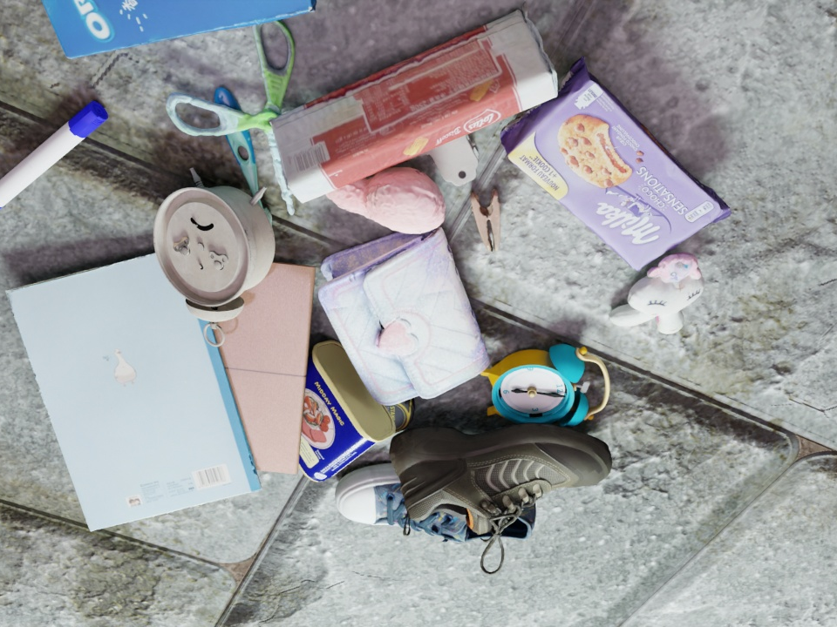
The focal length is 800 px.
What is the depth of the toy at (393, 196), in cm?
68.4
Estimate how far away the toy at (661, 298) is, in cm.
75.3
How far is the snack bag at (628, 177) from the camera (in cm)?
68.5
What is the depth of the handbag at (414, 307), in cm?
76.7
